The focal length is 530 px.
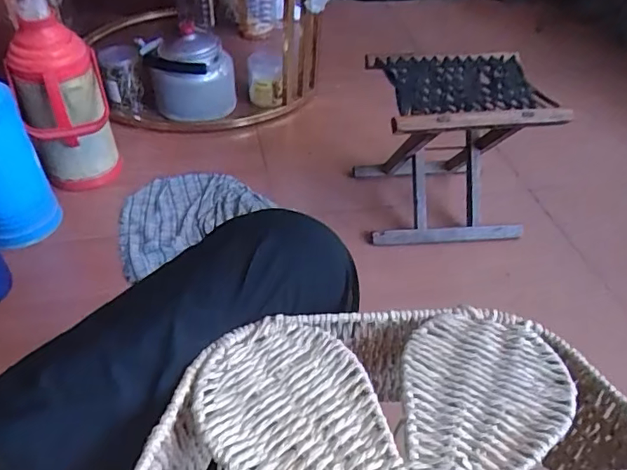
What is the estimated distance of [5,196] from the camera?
972mm

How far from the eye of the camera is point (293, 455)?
306 mm

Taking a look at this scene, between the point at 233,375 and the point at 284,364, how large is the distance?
1.34 inches

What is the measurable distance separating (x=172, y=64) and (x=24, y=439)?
109.3cm

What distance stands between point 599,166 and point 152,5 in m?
1.54

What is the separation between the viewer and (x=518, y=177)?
3.974 feet

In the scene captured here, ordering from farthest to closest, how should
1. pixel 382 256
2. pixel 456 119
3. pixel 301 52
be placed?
pixel 301 52, pixel 382 256, pixel 456 119

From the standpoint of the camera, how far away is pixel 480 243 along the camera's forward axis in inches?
42.25

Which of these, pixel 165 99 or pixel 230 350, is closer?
pixel 230 350

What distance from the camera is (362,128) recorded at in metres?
1.25

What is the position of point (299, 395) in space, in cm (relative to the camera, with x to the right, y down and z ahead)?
(-0.9, 10.2, 33.5)

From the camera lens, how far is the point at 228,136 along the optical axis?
1352 millimetres

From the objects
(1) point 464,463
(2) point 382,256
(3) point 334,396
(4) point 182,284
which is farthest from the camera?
(2) point 382,256

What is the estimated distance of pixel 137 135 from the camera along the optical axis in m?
1.35

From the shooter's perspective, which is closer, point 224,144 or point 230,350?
point 230,350

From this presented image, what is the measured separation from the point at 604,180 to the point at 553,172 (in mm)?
119

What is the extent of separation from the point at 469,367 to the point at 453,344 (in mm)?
20

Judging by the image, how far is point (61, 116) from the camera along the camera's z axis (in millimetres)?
1016

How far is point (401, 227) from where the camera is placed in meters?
1.09

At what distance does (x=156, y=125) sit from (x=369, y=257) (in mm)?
659

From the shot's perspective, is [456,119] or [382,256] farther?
[382,256]

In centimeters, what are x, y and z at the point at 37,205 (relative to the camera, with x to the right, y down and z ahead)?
(-53.4, -5.6, 102.1)

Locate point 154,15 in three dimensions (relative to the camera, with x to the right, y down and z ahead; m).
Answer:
(-0.557, -0.770, 1.850)
